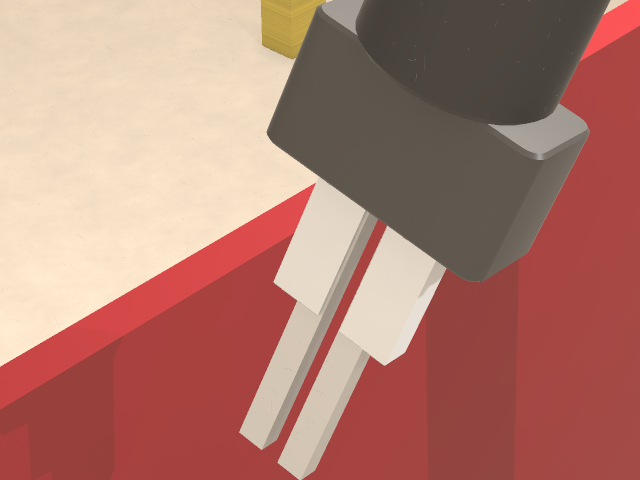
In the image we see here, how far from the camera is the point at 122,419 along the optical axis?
2.431 ft

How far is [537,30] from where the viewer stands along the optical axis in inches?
22.72

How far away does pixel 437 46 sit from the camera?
0.58 metres

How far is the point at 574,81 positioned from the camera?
2.944 ft

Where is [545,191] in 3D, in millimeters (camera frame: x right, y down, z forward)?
(75, -16, 620)

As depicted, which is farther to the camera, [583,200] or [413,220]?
[583,200]

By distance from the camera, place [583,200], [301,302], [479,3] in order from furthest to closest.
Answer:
[583,200]
[301,302]
[479,3]

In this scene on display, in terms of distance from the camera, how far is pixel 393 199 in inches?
24.67

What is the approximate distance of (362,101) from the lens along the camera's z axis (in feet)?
2.04

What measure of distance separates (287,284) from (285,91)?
0.08m

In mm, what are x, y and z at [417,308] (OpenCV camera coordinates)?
(35, 24, 659)

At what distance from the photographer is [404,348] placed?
676 mm

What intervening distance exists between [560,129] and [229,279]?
19.1cm

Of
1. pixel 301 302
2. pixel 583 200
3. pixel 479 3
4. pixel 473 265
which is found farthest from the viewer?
pixel 583 200

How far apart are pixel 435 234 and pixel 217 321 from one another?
0.544ft

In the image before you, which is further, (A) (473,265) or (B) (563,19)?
(A) (473,265)

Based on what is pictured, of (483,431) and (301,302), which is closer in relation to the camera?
(301,302)

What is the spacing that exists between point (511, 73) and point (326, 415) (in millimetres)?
170

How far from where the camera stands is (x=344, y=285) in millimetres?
680

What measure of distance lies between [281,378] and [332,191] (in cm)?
8.3

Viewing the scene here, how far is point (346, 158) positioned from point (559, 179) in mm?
72

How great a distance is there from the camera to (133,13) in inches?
134.79

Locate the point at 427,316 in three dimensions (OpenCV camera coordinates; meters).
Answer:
(0.051, 0.036, 0.883)
